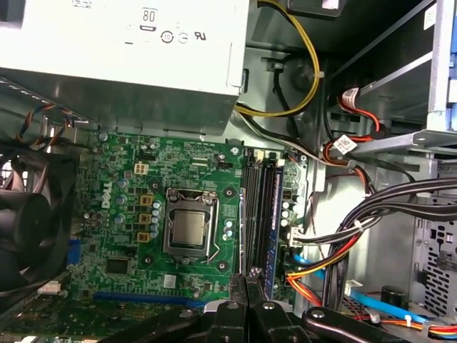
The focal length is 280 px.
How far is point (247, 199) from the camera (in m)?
0.288
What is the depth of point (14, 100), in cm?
19.1
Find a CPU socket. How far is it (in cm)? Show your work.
Pixel: (191, 218)
Opposite edges: (189, 260), (192, 190)
Apparent size = √((192 - 189)² + (260 - 190)²) = 70 px
Physical size ≈ 7.0 cm
Depth = focal length × physical size / apparent size = 280 × 7.0 / 70 = 28.0 cm
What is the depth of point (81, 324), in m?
0.224
